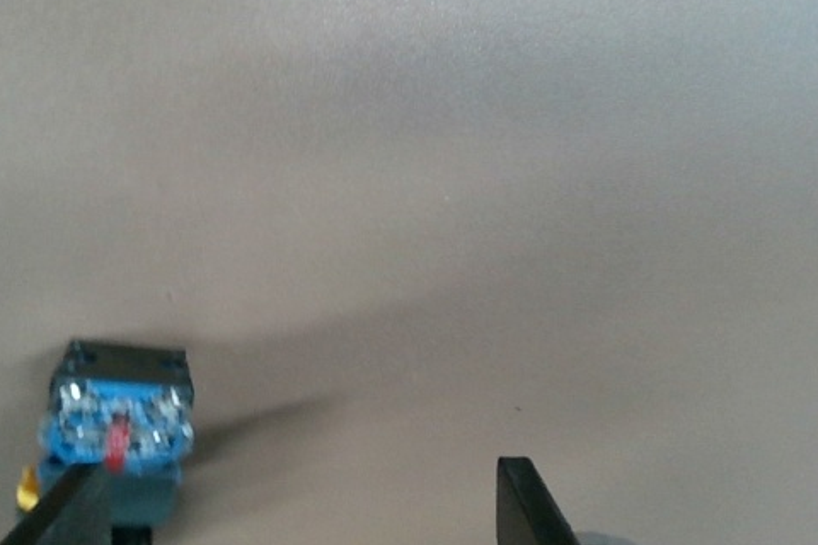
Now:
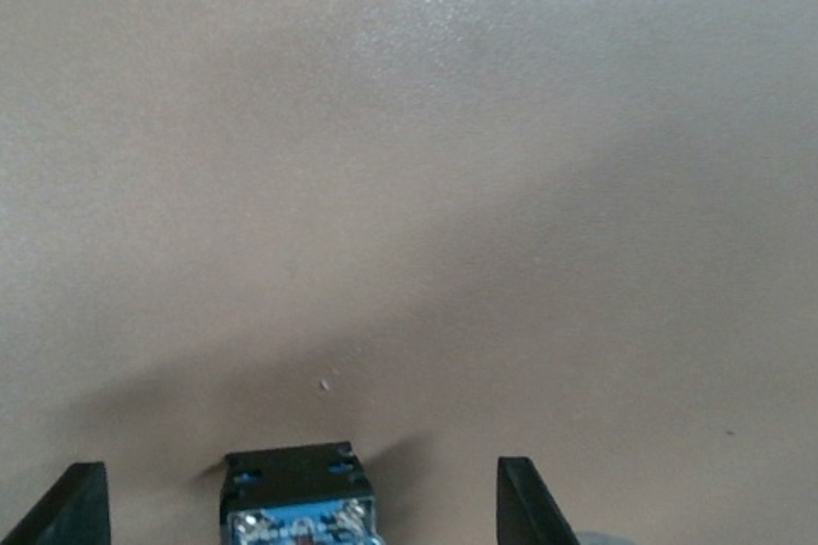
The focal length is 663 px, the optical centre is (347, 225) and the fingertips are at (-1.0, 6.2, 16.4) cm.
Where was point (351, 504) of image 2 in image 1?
[171, 395]
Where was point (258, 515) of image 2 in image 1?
[82, 385]
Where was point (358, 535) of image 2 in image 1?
[171, 424]
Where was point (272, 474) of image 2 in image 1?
[105, 359]
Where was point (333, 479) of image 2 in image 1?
[159, 371]
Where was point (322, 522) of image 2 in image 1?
[141, 404]
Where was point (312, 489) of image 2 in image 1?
[137, 373]
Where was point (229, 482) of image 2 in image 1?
[64, 359]
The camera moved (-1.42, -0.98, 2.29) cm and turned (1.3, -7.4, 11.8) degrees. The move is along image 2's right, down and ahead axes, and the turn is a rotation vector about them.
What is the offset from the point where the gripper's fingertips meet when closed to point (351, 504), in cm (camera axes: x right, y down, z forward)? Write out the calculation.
Match in image 1: (171, 395)
Lens distortion: small
With the camera's turn undone = (171, 395) rotated by (-1.3, 7.4, -11.8) degrees = (298, 430)
Shift in y = 430 - 504 = -74 px
Pixels from centre = 430 - 225 = 205 px
Depth = (focal length * move down - pixels from centre * move ahead) / shift = (663 * (-0.98) - 205 * 2.29) / (-74) = (-649.74 - 469.45) / (-74) = -1119.19 / (-74) = 15.1 cm
Right of the camera = (x - centre x) * depth / focal length = (351 - 347) * 15.1 / 663 = 0.1 cm
Down from the camera = (y - centre y) * depth / focal length = (504 - 225) * 15.1 / 663 = 6.4 cm
From the fingertips = (right, down, depth) - fingertips = (0.1, 6.4, 15.1) - (-1.0, 6.2, 16.4) = (1.1, 0.2, -1.3) cm
Between the fingers? yes
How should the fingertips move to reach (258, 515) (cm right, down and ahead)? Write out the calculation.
Match in image 1: (82, 385)
Lens distortion: small
With the camera's turn undone = (82, 385) rotated by (-1.3, 7.4, -11.8) degrees = (213, 435)
Shift in y = 435 - 515 = -80 px
Pixels from centre = 435 - 225 = 210 px
Depth = (focal length * move down - pixels from centre * move ahead) / shift = (663 * (-0.98) - 210 * 2.29) / (-80) = (-649.74 - 480.9) / (-80) = -1130.64 / (-80) = 14.1 cm
Right of the camera = (x - centre x) * depth / focal length = (258 - 347) * 14.1 / 663 = -1.9 cm
Down from the camera = (y - centre y) * depth / focal length = (515 - 225) * 14.1 / 663 = 6.2 cm
From the fingertips = (right, down, depth) - fingertips = (-1.9, 6.2, 14.1) - (-1.0, 6.2, 16.4) = (-0.9, 0.0, -2.3) cm
Between the fingers? yes
